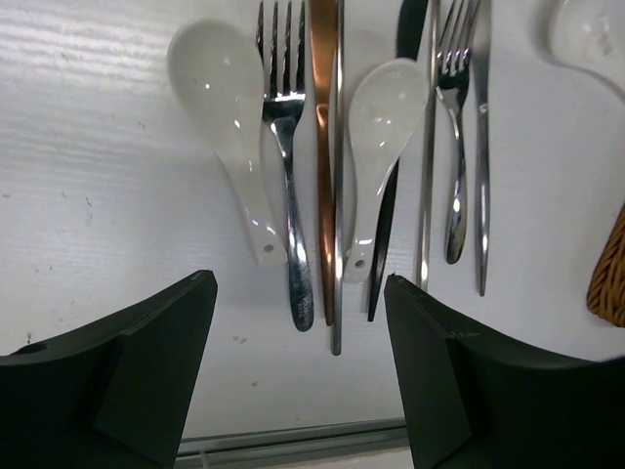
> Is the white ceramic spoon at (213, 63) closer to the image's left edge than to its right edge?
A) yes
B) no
A) yes
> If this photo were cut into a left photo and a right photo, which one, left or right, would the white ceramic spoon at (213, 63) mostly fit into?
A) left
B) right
A) left
